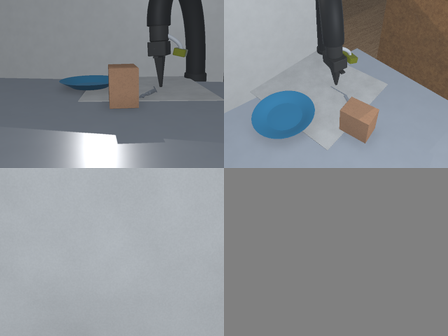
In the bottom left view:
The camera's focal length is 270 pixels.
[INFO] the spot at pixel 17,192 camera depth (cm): 10
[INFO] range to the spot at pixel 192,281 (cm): 11
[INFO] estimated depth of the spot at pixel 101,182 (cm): 10
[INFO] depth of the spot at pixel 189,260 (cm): 11
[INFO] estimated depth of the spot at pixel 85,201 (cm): 11
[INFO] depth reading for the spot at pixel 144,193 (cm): 11
